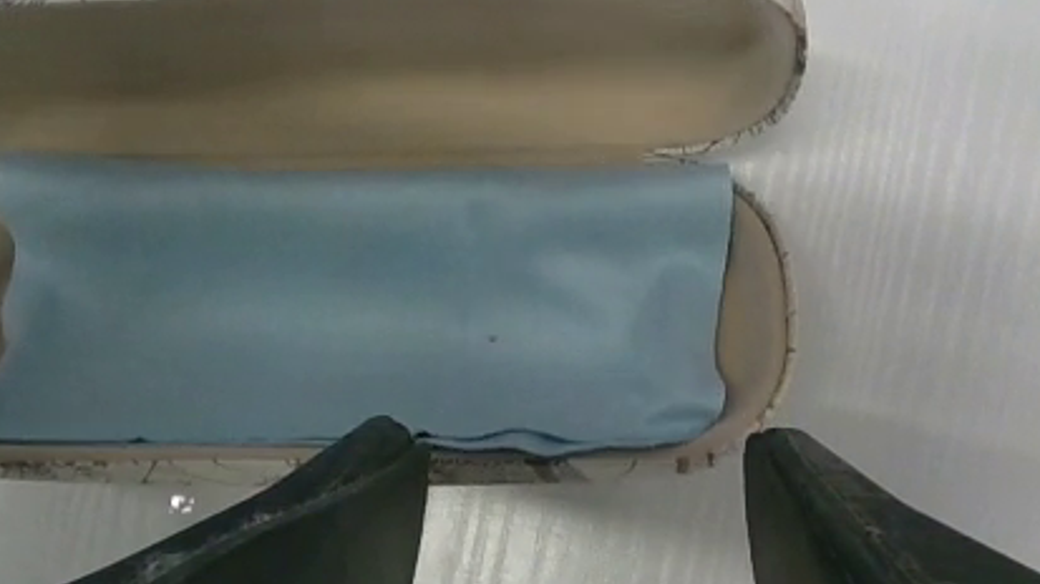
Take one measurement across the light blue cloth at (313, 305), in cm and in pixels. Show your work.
True span: about 12.4 cm
Endpoints: (5, 301), (715, 312)
Span in pixels = sqrt((715 - 5)^2 + (312 - 301)^2) = 710 px
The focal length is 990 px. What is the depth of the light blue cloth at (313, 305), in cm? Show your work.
Distance from the camera = focal length * true span / span in pixels = 990 * 12.4 / 710 = 17.3 cm
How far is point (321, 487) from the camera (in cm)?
11.3
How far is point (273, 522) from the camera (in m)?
0.100
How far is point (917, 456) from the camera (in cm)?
19.4
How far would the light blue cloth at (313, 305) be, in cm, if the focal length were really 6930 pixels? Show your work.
Distance from the camera = focal length * true span / span in pixels = 6930 * 12.4 / 710 = 121.0 cm
